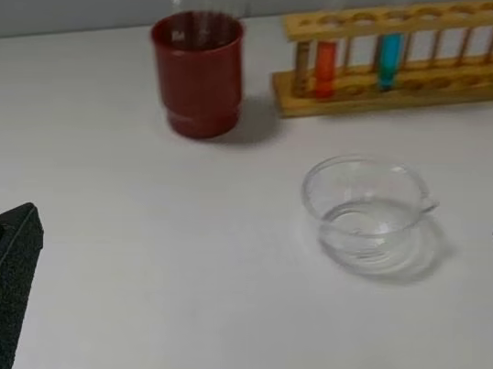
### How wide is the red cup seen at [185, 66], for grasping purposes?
Approx. 7.2 cm

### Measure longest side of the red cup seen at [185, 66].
Approx. 11.0 cm

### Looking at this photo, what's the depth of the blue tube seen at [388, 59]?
Approx. 54.3 cm

